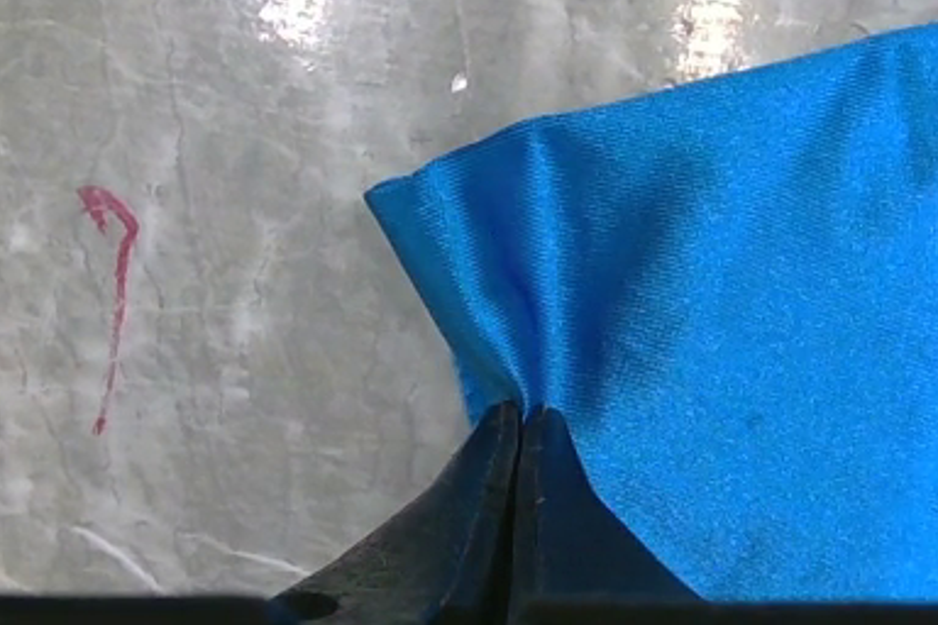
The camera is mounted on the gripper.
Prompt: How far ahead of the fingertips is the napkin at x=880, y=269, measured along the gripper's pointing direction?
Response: Approx. 1.0 in

